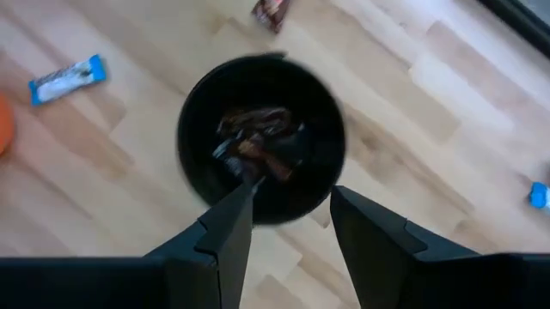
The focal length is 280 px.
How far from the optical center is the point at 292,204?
264 mm

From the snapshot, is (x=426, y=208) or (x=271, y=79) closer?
(x=271, y=79)

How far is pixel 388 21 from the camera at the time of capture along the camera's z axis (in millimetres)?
363

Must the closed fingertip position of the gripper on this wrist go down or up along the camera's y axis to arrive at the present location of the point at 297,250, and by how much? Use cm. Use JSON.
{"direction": "down", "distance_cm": 10.4}

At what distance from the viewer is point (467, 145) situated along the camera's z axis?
1.175 feet

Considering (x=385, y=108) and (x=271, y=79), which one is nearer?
(x=271, y=79)

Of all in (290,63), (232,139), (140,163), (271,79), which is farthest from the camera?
(140,163)

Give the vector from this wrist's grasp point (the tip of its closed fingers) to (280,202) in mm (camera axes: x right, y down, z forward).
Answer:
(-4, 33, 173)

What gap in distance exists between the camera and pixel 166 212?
346 millimetres

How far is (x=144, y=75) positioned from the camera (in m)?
0.35

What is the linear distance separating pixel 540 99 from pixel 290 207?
37.1 centimetres

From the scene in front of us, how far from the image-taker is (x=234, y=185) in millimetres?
325

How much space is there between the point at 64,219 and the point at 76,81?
0.17 metres

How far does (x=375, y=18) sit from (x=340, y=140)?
0.716ft

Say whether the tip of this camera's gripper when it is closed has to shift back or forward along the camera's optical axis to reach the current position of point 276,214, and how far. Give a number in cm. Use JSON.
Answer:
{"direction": "forward", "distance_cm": 14.0}

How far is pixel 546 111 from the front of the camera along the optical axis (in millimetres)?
362

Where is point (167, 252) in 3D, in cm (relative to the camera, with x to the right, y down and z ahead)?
(-2.2, 2.1, 5.8)

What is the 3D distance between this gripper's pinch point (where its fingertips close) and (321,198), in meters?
0.13

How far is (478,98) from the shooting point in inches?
14.22

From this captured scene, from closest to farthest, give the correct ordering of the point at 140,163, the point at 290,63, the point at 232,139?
the point at 290,63 → the point at 232,139 → the point at 140,163

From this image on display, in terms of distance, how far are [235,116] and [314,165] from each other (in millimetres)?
106

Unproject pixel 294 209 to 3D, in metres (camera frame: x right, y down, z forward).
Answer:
(0.018, 0.050, 0.249)

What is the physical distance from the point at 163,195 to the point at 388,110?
0.30 meters

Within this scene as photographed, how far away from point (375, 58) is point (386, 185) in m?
0.16

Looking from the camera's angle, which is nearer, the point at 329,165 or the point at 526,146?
the point at 329,165

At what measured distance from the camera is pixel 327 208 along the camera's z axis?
0.35m

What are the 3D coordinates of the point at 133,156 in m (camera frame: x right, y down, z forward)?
(-0.176, 0.006, 0.348)
